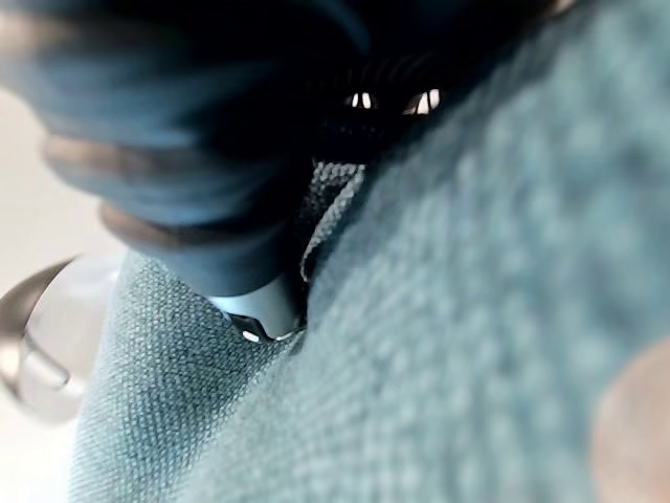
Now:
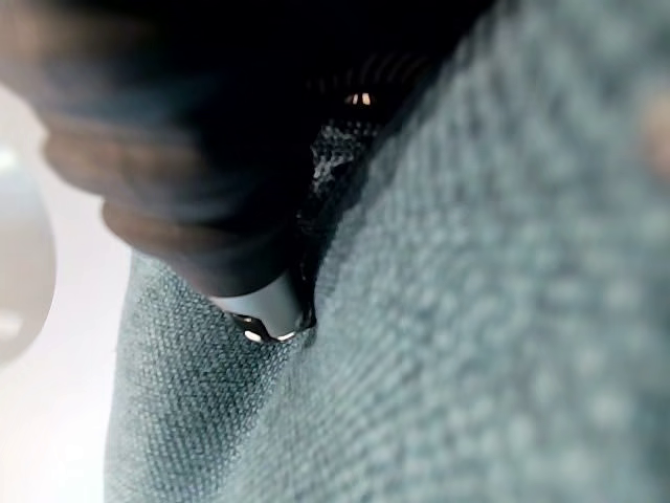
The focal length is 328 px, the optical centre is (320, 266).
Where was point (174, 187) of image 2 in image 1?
on the gripper
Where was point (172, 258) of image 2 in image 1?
moved
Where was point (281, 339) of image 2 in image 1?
moved
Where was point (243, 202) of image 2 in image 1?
on the gripper
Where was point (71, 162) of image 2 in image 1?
on the gripper
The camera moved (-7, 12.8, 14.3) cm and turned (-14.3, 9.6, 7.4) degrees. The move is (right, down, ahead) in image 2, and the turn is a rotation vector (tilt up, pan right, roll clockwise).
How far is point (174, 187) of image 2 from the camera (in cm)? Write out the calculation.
Match in image 1: it moves with the camera, so can't triangulate
Estimated depth ≈ 5.6 cm
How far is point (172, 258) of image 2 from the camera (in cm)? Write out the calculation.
Match in image 1: it moved, so can't triangulate
Estimated depth ≈ 7.0 cm
